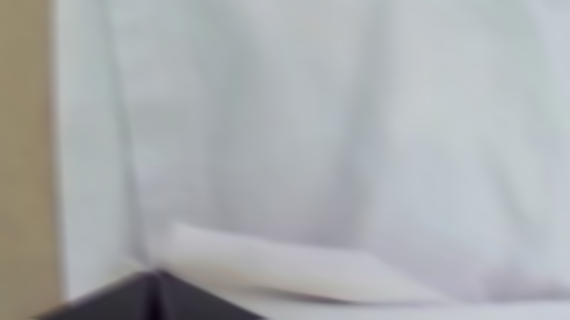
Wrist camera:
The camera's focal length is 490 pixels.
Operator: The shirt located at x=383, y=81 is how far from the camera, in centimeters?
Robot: 21.8 centimetres.
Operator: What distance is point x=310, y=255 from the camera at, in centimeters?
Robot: Point x=310, y=255 sits about 21.5 centimetres away.
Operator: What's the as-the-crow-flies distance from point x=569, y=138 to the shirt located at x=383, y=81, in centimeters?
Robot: About 14.9 centimetres.
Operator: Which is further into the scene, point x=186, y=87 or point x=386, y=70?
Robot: That's point x=386, y=70.
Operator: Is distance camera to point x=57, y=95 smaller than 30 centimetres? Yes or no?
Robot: yes
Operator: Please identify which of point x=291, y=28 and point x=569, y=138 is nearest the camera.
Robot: It's point x=291, y=28.
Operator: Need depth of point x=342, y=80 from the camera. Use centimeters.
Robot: It's roughly 21.0 centimetres from the lens.
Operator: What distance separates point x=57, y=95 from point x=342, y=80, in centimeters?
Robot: Looks like 11.9 centimetres.
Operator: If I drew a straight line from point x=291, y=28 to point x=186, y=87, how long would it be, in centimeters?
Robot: Close to 5.0 centimetres.
